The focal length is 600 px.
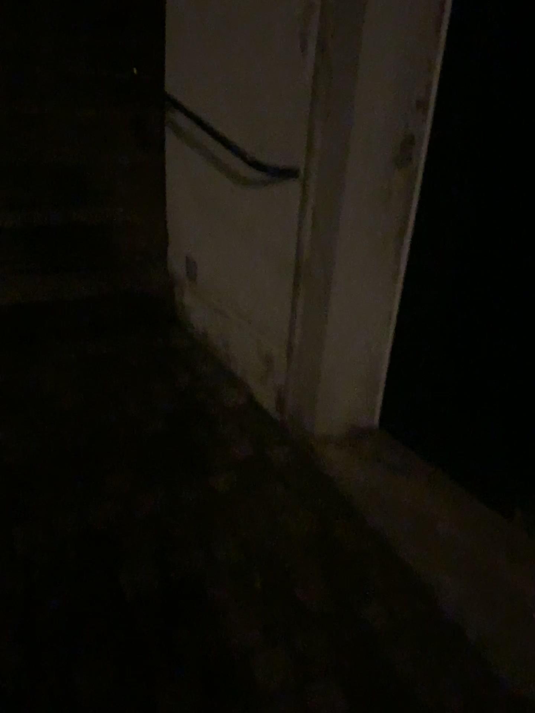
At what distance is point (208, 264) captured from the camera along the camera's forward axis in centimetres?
214

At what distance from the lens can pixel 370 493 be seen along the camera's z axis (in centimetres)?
158

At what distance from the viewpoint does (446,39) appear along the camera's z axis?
53.8 inches

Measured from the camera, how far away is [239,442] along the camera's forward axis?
6.04 feet

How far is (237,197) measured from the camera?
6.23 feet

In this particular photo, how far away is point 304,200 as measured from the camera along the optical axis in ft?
5.17

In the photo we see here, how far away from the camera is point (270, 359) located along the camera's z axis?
1.87m

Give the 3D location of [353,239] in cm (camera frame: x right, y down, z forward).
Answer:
(22, -27, 148)

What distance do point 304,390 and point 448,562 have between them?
60 centimetres

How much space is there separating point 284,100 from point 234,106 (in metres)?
0.28

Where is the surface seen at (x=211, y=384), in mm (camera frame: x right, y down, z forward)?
(-191, 124, 2088)

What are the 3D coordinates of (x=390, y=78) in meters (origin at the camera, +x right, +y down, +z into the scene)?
(0.28, -0.61, 1.35)

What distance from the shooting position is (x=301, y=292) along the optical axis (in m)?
1.67

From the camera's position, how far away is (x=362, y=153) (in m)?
1.39
